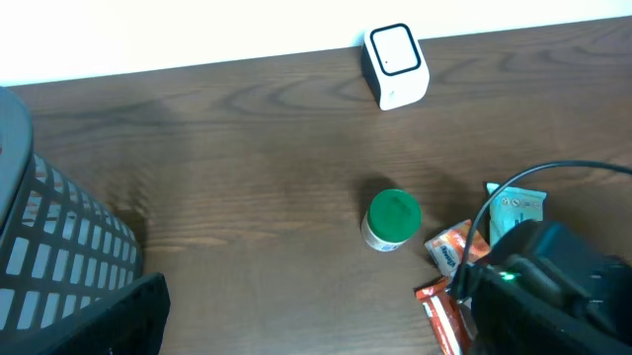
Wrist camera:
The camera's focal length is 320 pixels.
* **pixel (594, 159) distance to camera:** 54 cm.
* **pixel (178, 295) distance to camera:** 44 cm.
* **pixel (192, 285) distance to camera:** 45 cm.
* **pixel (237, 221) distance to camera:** 49 cm.
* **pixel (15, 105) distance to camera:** 23 cm.
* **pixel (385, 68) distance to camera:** 52 cm.
